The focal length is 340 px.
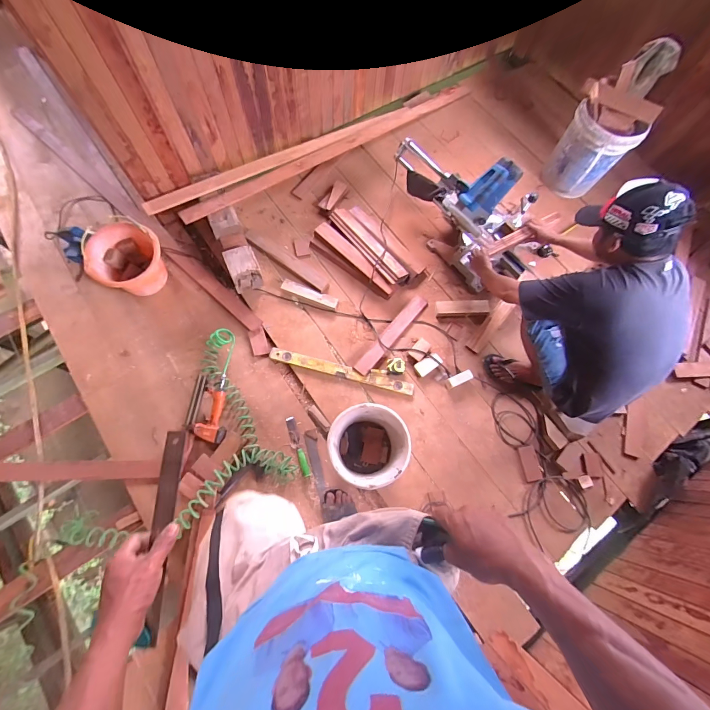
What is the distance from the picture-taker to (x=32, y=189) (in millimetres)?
1605

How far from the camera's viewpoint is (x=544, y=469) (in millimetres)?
1342

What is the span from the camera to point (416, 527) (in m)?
0.489

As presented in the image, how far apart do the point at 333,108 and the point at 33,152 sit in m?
1.459

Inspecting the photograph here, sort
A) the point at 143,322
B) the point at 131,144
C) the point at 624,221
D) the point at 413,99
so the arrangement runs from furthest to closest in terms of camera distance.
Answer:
the point at 413,99
the point at 143,322
the point at 131,144
the point at 624,221

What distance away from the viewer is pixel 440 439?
1385mm

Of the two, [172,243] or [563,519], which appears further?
[172,243]

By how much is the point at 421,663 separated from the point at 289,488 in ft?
3.612

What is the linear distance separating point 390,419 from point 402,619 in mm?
900

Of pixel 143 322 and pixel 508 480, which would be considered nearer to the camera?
pixel 508 480

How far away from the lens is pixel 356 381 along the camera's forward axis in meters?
1.418

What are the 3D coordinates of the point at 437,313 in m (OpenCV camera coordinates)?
(0.365, -0.185, 1.518)

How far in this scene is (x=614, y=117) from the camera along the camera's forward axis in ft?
4.207

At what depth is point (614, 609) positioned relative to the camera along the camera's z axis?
1032mm

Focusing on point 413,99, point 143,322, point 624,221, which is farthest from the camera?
point 413,99

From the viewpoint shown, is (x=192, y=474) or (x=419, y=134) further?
(x=419, y=134)

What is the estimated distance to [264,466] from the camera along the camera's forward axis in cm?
128.8

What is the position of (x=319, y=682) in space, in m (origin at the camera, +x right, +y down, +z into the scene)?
(-0.024, 0.221, 0.231)

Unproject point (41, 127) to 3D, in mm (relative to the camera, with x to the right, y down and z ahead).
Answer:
(-1543, -1119, 1690)

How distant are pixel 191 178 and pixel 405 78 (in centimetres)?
112.2

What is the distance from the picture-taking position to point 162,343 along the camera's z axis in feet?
4.829

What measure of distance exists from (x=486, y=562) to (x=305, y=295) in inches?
50.15

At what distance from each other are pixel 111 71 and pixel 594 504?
2.160 meters
